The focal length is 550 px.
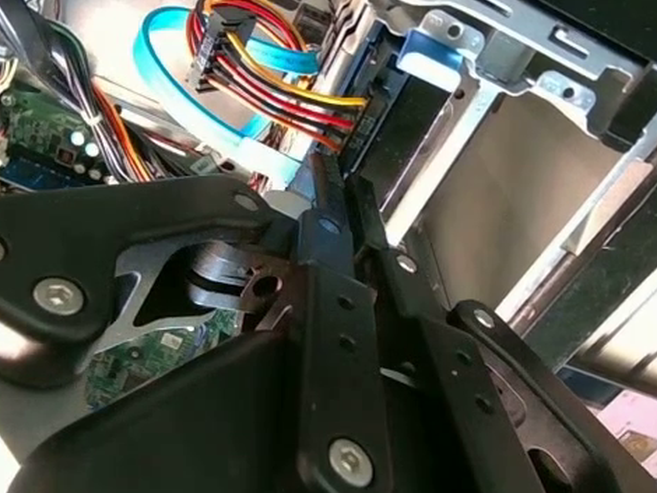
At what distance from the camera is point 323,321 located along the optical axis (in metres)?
0.09

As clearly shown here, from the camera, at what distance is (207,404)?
72 millimetres

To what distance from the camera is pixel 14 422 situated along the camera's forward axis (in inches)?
2.55

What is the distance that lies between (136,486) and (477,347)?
0.07m

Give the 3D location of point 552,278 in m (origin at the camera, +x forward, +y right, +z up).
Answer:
(0.168, 0.066, -0.009)

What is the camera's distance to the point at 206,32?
0.475 ft

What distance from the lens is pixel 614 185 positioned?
0.16 m

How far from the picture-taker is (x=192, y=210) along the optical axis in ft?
0.33

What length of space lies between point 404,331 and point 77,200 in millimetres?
62

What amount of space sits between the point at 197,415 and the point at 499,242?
19.1 centimetres

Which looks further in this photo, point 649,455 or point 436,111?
point 649,455

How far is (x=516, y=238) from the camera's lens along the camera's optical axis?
22.6 centimetres

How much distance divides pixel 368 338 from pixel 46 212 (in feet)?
0.18

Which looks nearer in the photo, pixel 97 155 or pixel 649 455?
pixel 97 155

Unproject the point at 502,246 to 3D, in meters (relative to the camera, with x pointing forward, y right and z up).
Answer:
(0.234, 0.072, 0.000)

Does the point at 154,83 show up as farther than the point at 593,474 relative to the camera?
Yes

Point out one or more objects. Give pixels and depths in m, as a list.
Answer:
- cage wall (519, 164): 0.245 m
- disk (372, 127): 0.160 m

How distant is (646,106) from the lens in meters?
0.14
